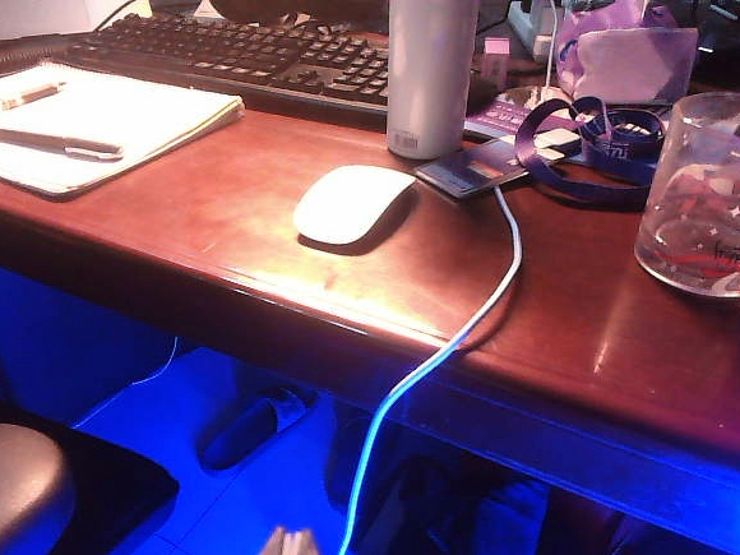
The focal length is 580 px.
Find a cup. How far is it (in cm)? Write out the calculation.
Position in the image: (698, 192)
Endpoints: (690, 96), (690, 292)
Apparent span = 292 - 96 = 196 px
Real span ≈ 10.9 cm
Distance = focal length · real span / apparent span = 580 · 10.9 / 196 = 32.3 cm
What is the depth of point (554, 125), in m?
0.51
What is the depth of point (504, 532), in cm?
66.5
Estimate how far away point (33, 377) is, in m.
1.12
